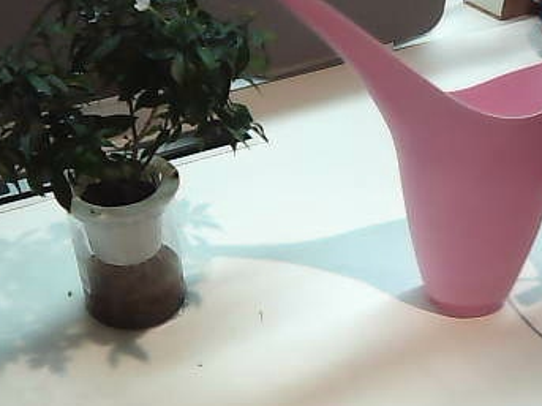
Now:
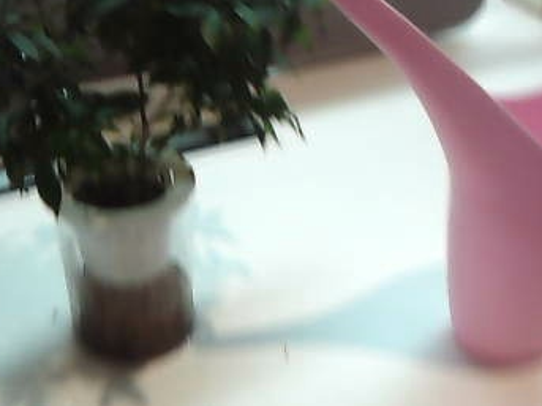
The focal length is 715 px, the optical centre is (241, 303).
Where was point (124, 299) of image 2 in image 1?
[125, 277]
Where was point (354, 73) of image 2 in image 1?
[327, 78]
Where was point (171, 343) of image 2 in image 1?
[166, 313]
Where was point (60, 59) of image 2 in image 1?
[67, 92]
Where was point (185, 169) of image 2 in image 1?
[171, 172]
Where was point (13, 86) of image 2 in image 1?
[31, 113]
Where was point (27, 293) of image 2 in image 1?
[47, 277]
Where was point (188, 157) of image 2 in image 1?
[174, 163]
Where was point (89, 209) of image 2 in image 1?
[94, 208]
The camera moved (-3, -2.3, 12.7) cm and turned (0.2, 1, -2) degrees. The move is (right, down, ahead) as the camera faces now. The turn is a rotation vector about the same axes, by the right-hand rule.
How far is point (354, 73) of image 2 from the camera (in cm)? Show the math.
Match in image 1: (327, 78)
Lens distortion: small
Without the rotation = (327, 78) rotated by (-0.2, -1, 2) degrees = (322, 84)
Disparity in x = 322 - 354 = -32 px
Pixels from centre = 322 - 241 = 81 px
Depth = (focal length · move right - pixels from centre · move ahead) / disparity = (715 · (-3) - 81 · 12.7) / (-32) = (-2145 - 1028.7) / (-32) = -3173.7 / (-32) = 99.2 cm
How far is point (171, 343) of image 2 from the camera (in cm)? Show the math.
Match in image 1: (166, 313)
Lens distortion: small
Without the rotation = (166, 313) rotated by (-0.2, -1, 2) degrees = (153, 313)
Disparity in y = 313 - 343 = -30 px
Pixels from centre = 313 - 303 = 10 px
Depth = (focal length · move down - pixels from centre · move ahead) / disparity = (715 · (-2.3) - 10 · 12.7) / (-30) = (-1644.5 - 127) / (-30) = -1771.5 / (-30) = 59.0 cm
